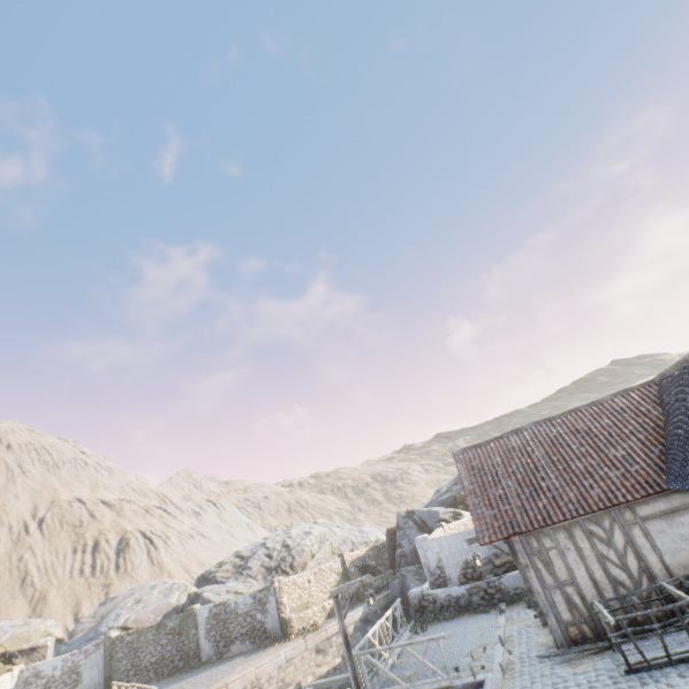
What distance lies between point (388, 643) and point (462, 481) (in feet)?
22.8

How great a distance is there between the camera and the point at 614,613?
9.69 metres

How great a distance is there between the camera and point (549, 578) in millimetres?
10459

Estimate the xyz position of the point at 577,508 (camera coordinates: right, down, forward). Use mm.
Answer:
(6843, 4823, 10656)

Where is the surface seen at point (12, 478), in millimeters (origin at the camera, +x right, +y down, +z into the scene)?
(-59400, 24146, 66646)

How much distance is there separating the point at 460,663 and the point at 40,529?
6880cm

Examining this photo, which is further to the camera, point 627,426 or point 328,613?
point 328,613

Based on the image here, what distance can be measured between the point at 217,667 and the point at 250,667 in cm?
462

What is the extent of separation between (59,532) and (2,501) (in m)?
13.4

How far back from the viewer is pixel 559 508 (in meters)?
11.0

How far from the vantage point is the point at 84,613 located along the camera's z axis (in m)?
41.8

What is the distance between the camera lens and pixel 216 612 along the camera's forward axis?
2401cm

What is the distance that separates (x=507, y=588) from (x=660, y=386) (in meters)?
10.1

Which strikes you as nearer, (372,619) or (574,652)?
(574,652)

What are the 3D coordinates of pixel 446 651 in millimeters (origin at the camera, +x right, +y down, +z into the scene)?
(3512, 10542, 12501)

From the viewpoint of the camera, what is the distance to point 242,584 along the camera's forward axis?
29.2 meters

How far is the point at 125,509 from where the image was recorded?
64.6m

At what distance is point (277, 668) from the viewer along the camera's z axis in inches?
733

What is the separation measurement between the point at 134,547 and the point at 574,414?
2408 inches

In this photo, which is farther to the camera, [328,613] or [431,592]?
[328,613]

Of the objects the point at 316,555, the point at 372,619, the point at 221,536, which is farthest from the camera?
the point at 221,536

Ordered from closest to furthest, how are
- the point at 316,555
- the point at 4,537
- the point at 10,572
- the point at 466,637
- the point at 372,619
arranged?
1. the point at 466,637
2. the point at 372,619
3. the point at 316,555
4. the point at 10,572
5. the point at 4,537

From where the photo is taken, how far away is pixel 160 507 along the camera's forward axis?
7181cm
